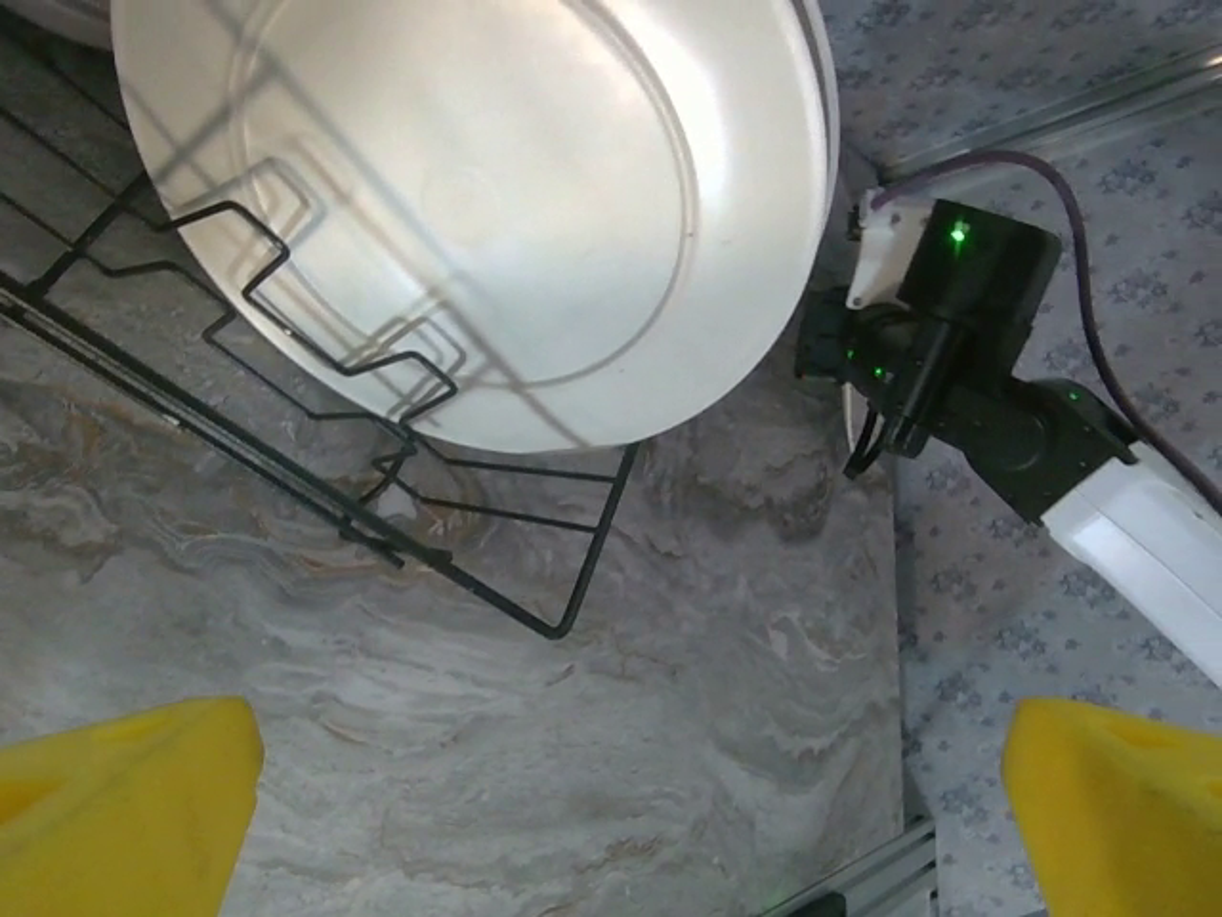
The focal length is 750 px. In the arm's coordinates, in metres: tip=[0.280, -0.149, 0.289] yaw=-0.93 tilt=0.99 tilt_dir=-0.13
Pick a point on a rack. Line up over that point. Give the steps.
Rack: at (27, 300)
Where the gripper would land: (101, 648)
Gap right in the picture ≈ -0.039 m
Gap up in the picture ≈ 0.126 m
Picture right, in the arm's axes = (cos(yaw), sin(yaw)) = (cos(-0.93), sin(-0.93)) = (0.598, -0.802)
Picture up, in the arm's axes = (-sin(yaw), cos(yaw)) = (0.802, 0.598)
Move = gap right × picture right + gap up × picture up = -0.039 × (0.598, -0.802) + 0.126 × (0.802, 0.598) = (0.078, 0.107) m
Goal = tip + move = (0.280, -0.149) + (0.078, 0.107) = (0.358, -0.042) m
Distance to move = √(0.078² + 0.107²) = 0.132 m
Lined up before moving (within 0.02 m)? 0.132 ≥ 0.02, so no
